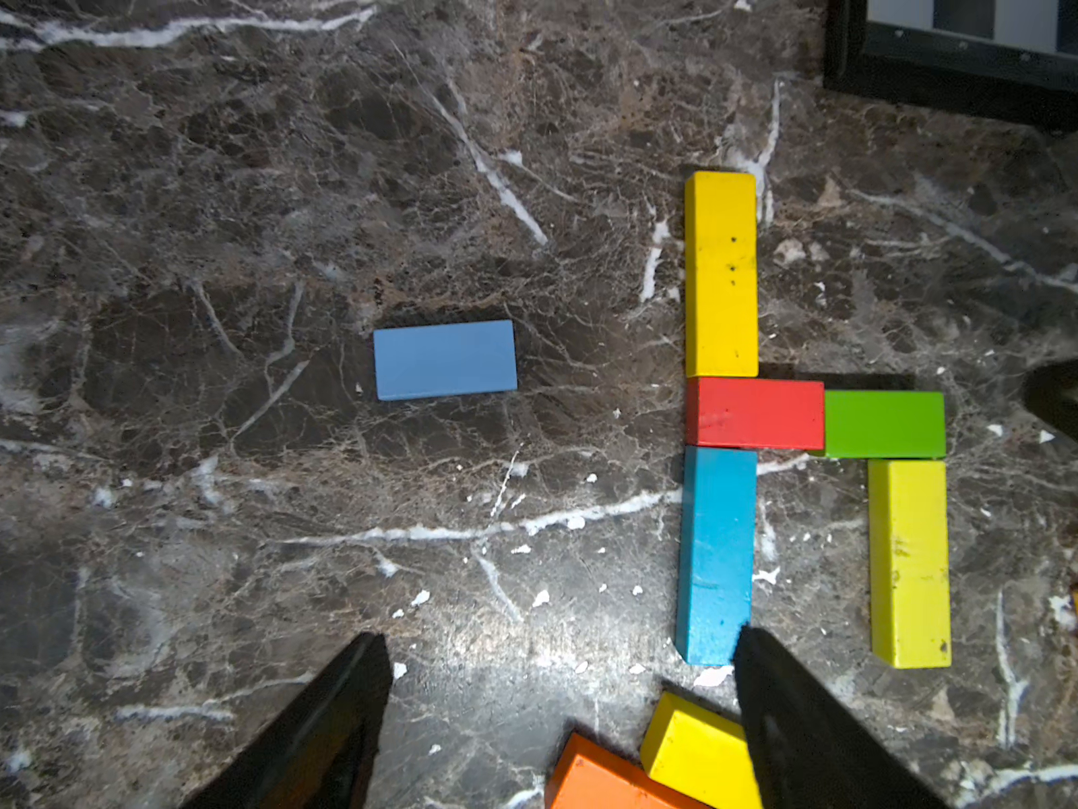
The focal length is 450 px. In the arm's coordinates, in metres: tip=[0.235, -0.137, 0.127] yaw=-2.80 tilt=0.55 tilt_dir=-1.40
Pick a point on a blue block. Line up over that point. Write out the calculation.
Blue block: pixel (460, 358)
Going straight down, the gripper lands at: (529, 529)
Offset right in the picture: about -0.031 m
Offset up in the picture: about 0.073 m
Picture right, in the arm's axes = (cos(yaw), sin(yaw)) = (cos(-2.80), sin(-2.80)) = (-0.942, -0.335)
Picture up, in the arm's axes = (-sin(yaw), cos(yaw)) = (0.335, -0.942)
Move = offset right * picture right + offset up * picture up = -0.031 * (-0.942, -0.335) + 0.073 * (0.335, -0.942) = (0.054, -0.058) m
Target = tip + move = (0.235, -0.137) + (0.054, -0.058) = (0.289, -0.195) m
Length of the move = sqrt(0.054^2 + (-0.058)^2) = 0.079 m
Lined up before moving (within 0.02 m)? 0.079 >= 0.02, so no
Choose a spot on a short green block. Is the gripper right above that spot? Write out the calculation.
Short green block: pixel (878, 423)
Going straight down, the gripper lands at: (529, 529)
Offset right in the picture: about 0.161 m
Offset up in the picture: about 0.046 m
Picture right, in the arm's axes = (cos(yaw), sin(yaw)) = (cos(-2.80), sin(-2.80)) = (-0.942, -0.335)
Picture up, in the arm's axes = (-sin(yaw), cos(yaw)) = (0.335, -0.942)
Move = offset right * picture right + offset up * picture up = 0.161 * (-0.942, -0.335) + 0.046 * (0.335, -0.942) = (-0.136, -0.097) m
Target = tip + move = (0.235, -0.137) + (-0.136, -0.097) = (0.099, -0.234) m
Length of the move = sqrt((-0.136)^2 + (-0.097)^2) = 0.167 m
Lined up (within 0.02 m)? 0.167 >= 0.02, so no
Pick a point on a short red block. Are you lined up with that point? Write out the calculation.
Short red block: pixel (743, 414)
Going straight down, the gripper lands at: (529, 529)
Offset right in the picture: about 0.096 m
Offset up in the picture: about 0.050 m
Picture right, in the arm's axes = (cos(yaw), sin(yaw)) = (cos(-2.80), sin(-2.80)) = (-0.942, -0.335)
Picture up, in the arm's axes = (-sin(yaw), cos(yaw)) = (0.335, -0.942)
Move = offset right * picture right + offset up * picture up = 0.096 * (-0.942, -0.335) + 0.050 * (0.335, -0.942) = (-0.074, -0.079) m
Target = tip + move = (0.235, -0.137) + (-0.074, -0.079) = (0.161, -0.216) m
Length of the move = sqrt((-0.074)^2 + (-0.079)^2) = 0.108 m
Lined up (within 0.02 m)? 0.108 >= 0.02, so no
